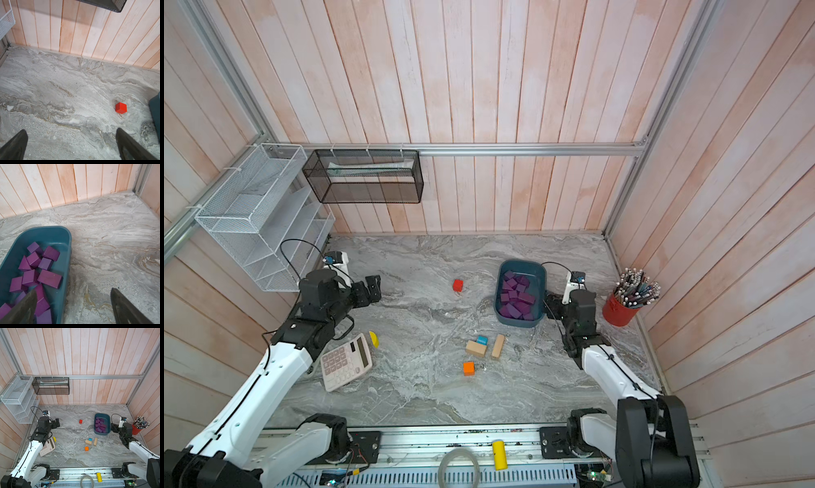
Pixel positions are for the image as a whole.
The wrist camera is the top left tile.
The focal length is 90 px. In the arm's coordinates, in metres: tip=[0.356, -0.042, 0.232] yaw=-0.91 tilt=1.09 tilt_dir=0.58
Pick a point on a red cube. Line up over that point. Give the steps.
Red cube: at (121, 108)
Where the gripper would land: (59, 143)
Offset right in the image ≈ 0.224 m
Offset up in the image ≈ 0.106 m
Image right, in the arm's axes = (cos(yaw), sin(yaw)) = (cos(-0.91), sin(-0.91)) = (0.614, -0.790)
Image up, in the arm's axes = (-sin(yaw), cos(yaw)) = (0.790, 0.614)
Move = offset right × image right + offset up × image up = 0.224 × (0.614, -0.790) + 0.106 × (0.790, 0.614) = (0.221, -0.112) m
New position = tip + move = (0.356, -0.042) + (0.221, -0.112) = (0.577, -0.154) m
Length of the move = √(0.221² + (-0.112)²) = 0.248 m
Lined up before the move (within 0.02 m)? 0.248 ≥ 0.02, so no
